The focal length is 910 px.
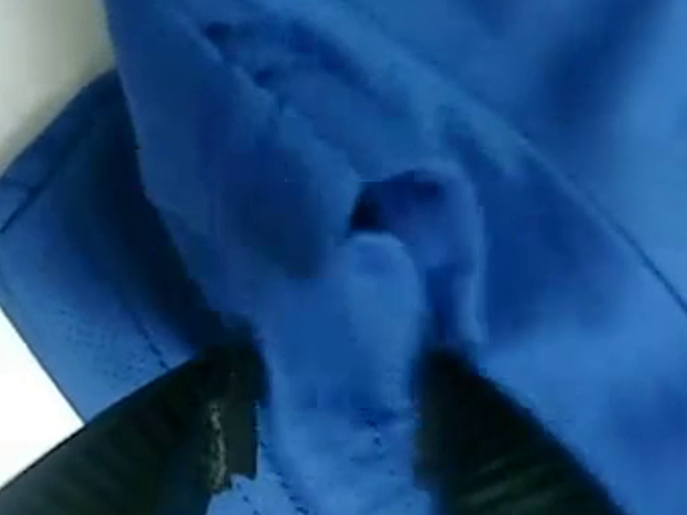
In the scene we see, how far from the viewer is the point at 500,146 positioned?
0.118m

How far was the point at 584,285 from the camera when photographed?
124 millimetres

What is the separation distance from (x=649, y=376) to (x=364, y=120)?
0.056m

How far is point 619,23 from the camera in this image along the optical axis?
0.368 feet

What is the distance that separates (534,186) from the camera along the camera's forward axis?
0.120 metres

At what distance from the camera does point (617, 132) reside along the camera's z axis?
116 mm

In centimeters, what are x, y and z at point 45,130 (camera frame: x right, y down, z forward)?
(-3.8, -1.6, 11.4)

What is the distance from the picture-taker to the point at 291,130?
0.112 meters

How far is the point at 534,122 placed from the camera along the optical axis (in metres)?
0.117

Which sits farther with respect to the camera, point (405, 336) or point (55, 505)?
point (405, 336)

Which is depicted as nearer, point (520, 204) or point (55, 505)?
point (55, 505)

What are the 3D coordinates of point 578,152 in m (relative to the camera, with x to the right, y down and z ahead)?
(0.030, -0.013, 0.118)

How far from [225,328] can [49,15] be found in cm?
4.7

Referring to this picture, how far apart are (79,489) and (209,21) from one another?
0.056 meters

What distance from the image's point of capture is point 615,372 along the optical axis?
13.0 cm

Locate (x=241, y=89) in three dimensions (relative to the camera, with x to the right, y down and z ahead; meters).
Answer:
(-0.012, -0.021, 0.111)

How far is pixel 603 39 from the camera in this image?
0.370 feet

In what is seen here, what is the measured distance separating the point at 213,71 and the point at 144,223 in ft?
0.076

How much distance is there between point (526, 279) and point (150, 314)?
0.052 metres

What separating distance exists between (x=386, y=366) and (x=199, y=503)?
3.1cm
